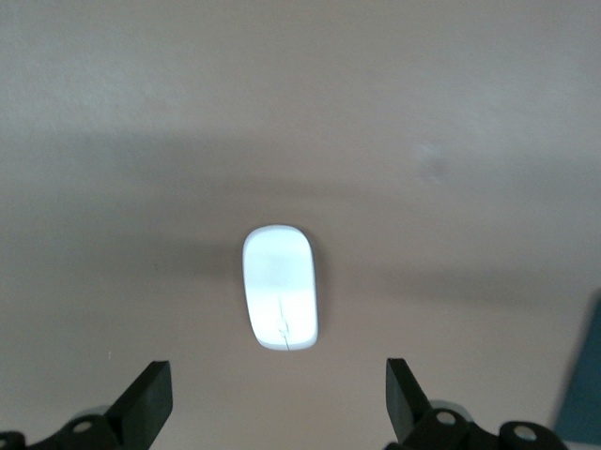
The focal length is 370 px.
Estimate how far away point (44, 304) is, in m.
0.344
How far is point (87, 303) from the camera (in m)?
0.341
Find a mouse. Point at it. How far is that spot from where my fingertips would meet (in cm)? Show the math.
Where the fingertips would meet: pixel (280, 366), depth ≈ 16.4 cm
Mouse: pixel (279, 297), depth ≈ 31.7 cm
Ahead = object depth − fingertip depth = 31.7 − 16.4 = 15.3 cm
Right of the fingertips ≈ -1.1 cm
Down from the fingertips ≈ -0.3 cm
Distance = √(ahead² + right² + down²) = √(15.3² + (-1.1)² + (-0.3)²) = 15.3 cm
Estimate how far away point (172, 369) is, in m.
0.355
